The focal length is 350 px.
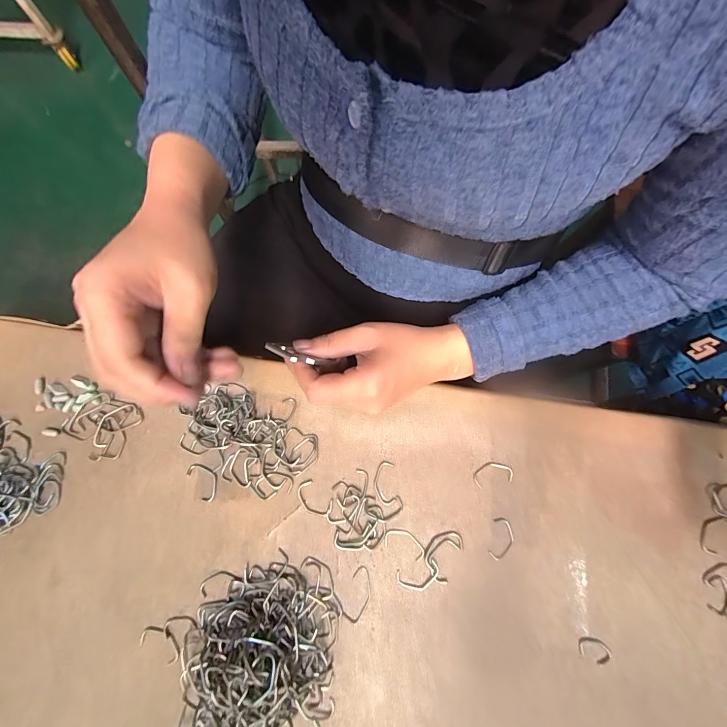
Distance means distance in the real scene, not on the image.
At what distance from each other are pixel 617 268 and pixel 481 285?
0.316ft

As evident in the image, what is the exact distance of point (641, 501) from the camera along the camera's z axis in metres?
0.284

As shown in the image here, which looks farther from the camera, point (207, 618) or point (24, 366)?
point (24, 366)

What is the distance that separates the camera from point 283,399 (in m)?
0.307

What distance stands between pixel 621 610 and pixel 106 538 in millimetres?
411

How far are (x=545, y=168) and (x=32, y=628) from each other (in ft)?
1.520

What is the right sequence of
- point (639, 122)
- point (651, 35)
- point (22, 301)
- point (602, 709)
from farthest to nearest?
point (22, 301)
point (602, 709)
point (639, 122)
point (651, 35)

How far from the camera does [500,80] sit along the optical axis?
141mm

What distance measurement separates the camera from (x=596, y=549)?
27.6 cm

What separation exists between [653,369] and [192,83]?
0.557m

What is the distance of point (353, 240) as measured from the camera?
0.296 meters

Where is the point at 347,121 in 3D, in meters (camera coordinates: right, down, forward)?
(-0.008, -0.119, 0.172)

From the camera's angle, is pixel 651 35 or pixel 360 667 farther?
pixel 360 667

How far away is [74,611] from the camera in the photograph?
27.6cm

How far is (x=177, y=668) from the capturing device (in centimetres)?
26.4

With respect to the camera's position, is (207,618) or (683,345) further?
(683,345)

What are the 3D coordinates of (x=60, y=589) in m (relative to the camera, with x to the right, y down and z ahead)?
(-0.243, 0.180, 0.281)

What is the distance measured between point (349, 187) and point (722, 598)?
40.4 cm

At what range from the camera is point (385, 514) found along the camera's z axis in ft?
0.939

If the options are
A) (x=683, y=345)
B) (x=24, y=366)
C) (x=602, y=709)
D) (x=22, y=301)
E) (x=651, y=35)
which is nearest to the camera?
(x=651, y=35)

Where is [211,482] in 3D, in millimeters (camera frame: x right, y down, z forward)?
(-127, 100, 294)

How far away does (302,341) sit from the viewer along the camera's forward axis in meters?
0.260

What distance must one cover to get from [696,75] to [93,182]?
1946 millimetres
